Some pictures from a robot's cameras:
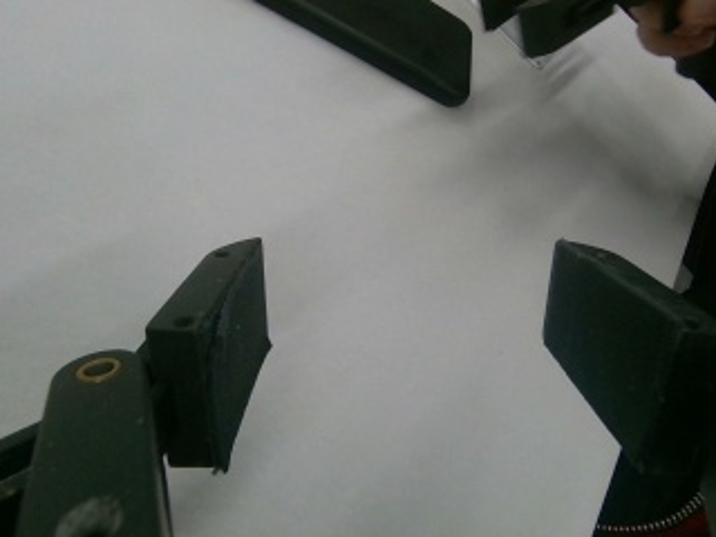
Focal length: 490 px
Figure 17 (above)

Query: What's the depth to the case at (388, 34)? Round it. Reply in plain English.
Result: The distance from the camera to the case at (388, 34) is 26 cm.
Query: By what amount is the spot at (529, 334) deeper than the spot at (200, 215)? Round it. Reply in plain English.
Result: The range offset of the spot at (529, 334) beyond the spot at (200, 215) is 5 cm.
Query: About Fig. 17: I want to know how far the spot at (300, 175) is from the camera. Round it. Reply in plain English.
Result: The spot at (300, 175) sits 20 cm from the camera.
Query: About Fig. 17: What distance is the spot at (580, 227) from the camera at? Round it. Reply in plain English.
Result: The spot at (580, 227) is at a depth of 28 cm.
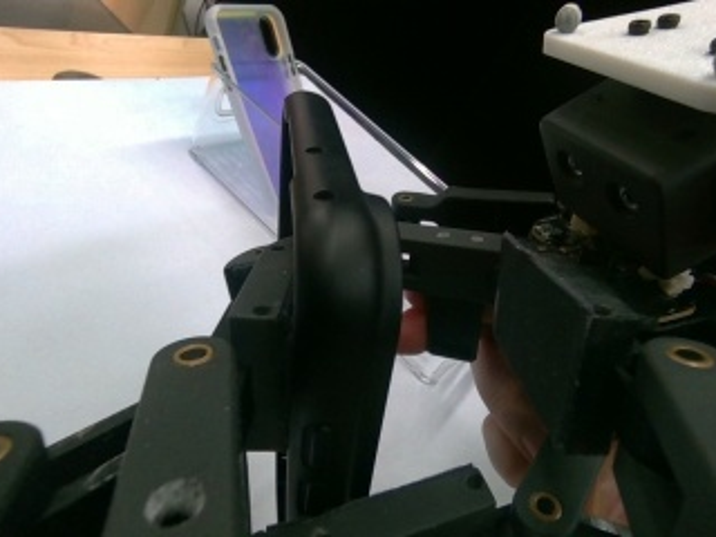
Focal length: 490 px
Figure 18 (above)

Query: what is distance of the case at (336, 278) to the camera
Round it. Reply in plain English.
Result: The distance from the camera to the case at (336, 278) is 7 cm.
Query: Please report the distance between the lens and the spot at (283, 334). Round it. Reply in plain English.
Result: The spot at (283, 334) has a depth from the camera of 8 cm.
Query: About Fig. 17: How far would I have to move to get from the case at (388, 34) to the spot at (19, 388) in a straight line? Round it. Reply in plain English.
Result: Measured point to point, the case at (388, 34) and the spot at (19, 388) are 23 cm apart.
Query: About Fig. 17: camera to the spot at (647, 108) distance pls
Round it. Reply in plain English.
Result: From the lens, the spot at (647, 108) is about 40 cm away.
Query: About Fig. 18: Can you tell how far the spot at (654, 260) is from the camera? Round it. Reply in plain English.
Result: The spot at (654, 260) has a depth from the camera of 11 cm.
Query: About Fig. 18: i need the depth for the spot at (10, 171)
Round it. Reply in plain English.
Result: From where the picture was taken, the spot at (10, 171) is about 28 cm away.
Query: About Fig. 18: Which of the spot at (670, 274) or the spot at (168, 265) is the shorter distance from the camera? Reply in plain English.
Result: In the comparison between the spot at (670, 274) and the spot at (168, 265), the closer to the camera is the spot at (670, 274).
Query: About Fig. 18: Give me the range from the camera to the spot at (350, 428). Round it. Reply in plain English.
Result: In camera coordinates, the spot at (350, 428) has a depth of 8 cm.
